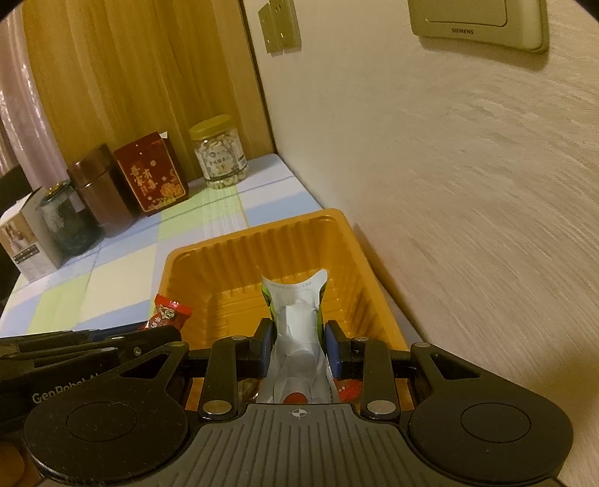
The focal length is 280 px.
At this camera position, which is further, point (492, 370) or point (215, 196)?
point (215, 196)

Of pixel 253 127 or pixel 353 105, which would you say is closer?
pixel 353 105

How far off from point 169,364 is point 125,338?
7.8 centimetres

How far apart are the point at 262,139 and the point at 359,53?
48.3 cm

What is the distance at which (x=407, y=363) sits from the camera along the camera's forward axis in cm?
8.4

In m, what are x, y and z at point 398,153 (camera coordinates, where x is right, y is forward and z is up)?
(0.076, 0.192, 0.080)

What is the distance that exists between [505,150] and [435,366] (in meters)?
0.105

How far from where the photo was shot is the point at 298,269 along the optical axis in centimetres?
33.8

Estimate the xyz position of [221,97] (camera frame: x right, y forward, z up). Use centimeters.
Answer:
(-16.9, 53.0, 35.7)

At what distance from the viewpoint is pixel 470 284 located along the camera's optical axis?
0.160m

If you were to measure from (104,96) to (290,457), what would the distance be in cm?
69.0

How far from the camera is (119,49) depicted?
14.68 inches

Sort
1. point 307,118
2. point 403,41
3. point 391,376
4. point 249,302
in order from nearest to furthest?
point 391,376, point 403,41, point 249,302, point 307,118

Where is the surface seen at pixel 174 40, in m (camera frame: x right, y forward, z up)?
(-0.257, 0.411, 0.458)

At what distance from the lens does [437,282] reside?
0.657ft

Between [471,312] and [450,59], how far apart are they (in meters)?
0.160

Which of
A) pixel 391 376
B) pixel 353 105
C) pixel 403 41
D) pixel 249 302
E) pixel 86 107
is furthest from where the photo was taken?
pixel 86 107

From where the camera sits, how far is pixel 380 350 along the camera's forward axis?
0.279 ft

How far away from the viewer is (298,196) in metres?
0.478

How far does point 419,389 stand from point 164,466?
70mm

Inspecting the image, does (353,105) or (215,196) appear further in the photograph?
(215,196)

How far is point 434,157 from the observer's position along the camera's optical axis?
154 mm

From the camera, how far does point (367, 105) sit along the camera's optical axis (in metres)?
0.203
